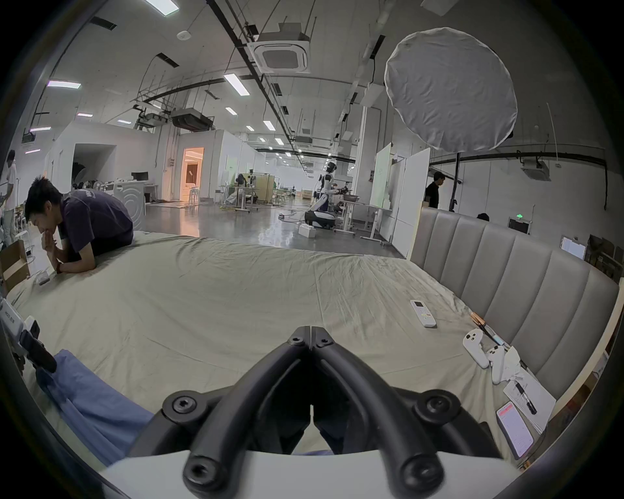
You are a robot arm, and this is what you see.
So how much further back is pixel (319, 278) than pixel (192, 387), then, in m? Roughly is fine. Leave out the unit.

0.5

So how much further back is pixel (164, 156) than pixel (412, 168), then, in m? Roughly is fine. Leave out the unit.

2.3

is pixel (224, 189) closer than 3 metres to the camera
(Y/N)

N

How far off is pixel (221, 107) from whoever took this picture, in m? Roughly is fine. Leave out the unit.

5.3

distance from camera to pixel (212, 193), in m? Roughly is fine. Leave out the unit.

6.1

Tell me the distance between pixel (221, 107) and pixel (319, 278). (in m) Roughly is fine. Leave out the unit.

8.3

Checking: how far is pixel (164, 156) from pixel (412, 168), in m? Roughly is fine. Leave out the unit.

7.9

Find the distance between pixel (212, 193) and pixel (224, 189). (in m) Roughly is fine. Leave out the unit.

0.5

